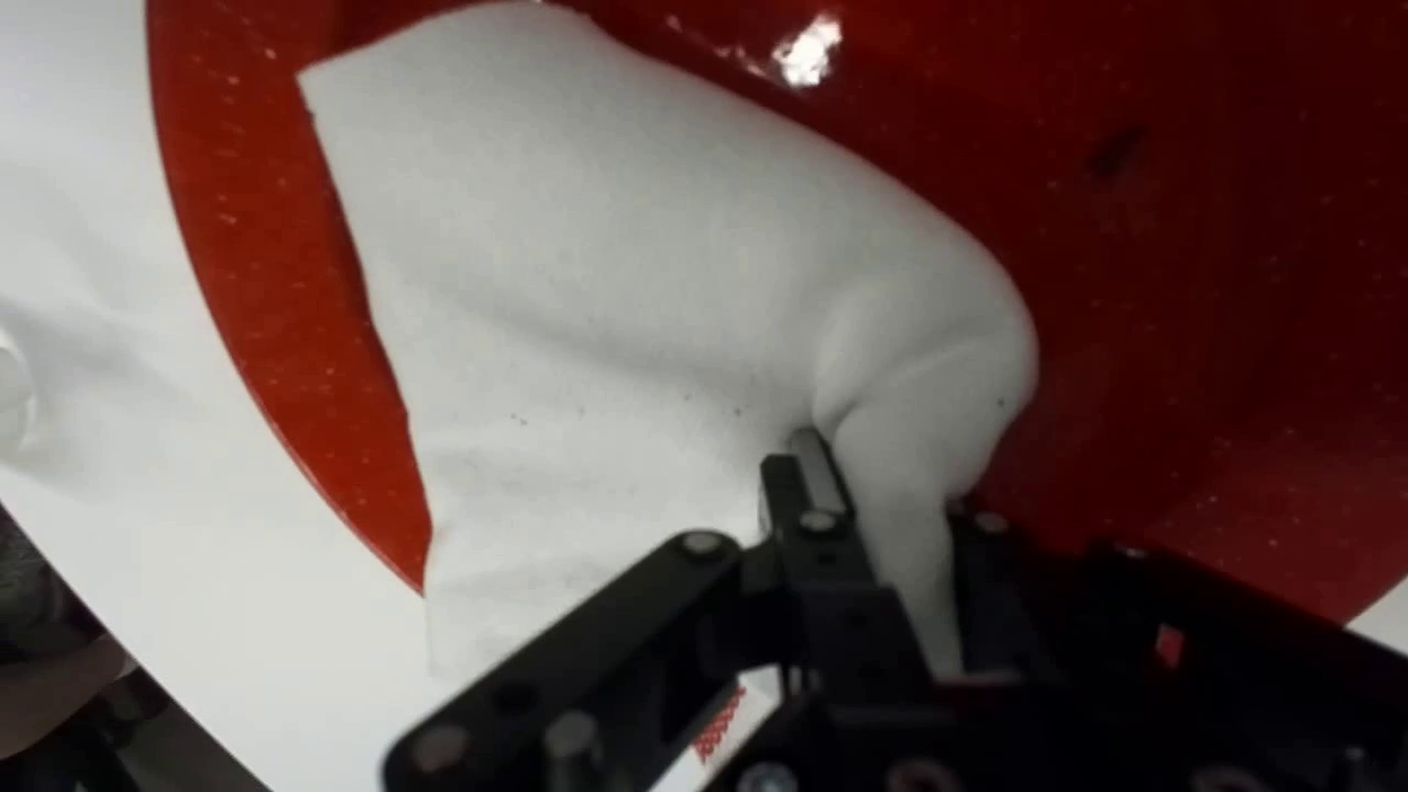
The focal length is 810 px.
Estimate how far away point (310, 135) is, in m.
0.17
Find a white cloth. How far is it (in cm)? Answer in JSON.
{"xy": [667, 287], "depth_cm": 16.4}
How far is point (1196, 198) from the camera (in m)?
0.15
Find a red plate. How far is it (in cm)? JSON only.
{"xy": [1151, 139], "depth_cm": 15.3}
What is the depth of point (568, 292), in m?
0.17
